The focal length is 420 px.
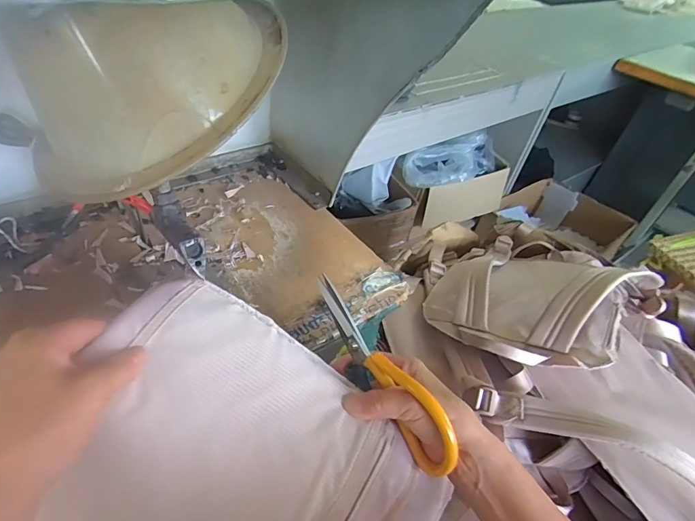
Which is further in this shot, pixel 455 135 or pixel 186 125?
pixel 455 135

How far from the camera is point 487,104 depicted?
46.47 inches

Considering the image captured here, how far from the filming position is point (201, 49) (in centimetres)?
25.5

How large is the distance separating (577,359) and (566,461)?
0.13 m

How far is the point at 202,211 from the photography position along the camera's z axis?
557 mm

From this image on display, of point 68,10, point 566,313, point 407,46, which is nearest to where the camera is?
point 68,10

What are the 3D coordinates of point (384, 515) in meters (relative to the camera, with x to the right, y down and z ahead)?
(0.029, 0.205, 0.339)

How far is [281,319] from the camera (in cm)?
44.6

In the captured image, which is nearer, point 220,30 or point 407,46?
point 220,30

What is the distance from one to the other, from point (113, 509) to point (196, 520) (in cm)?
5.3

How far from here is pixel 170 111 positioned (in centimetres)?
25.3

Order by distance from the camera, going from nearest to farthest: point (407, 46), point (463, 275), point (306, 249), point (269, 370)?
point (269, 370) < point (407, 46) < point (306, 249) < point (463, 275)

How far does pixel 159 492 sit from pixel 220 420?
0.183ft

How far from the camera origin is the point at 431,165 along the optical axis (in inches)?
51.84

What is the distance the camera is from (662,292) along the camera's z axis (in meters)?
0.82

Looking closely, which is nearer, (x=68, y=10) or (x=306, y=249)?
(x=68, y=10)

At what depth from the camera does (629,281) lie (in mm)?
776

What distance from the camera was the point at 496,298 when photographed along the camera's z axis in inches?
27.18

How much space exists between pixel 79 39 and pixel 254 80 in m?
0.10

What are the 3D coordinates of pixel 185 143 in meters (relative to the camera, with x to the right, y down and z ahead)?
(-0.105, -0.076, 0.264)

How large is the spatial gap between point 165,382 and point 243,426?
0.06m

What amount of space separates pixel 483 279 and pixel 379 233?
489 millimetres

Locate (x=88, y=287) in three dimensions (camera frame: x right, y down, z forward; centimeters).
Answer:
(-28.1, 2.9, 43.1)
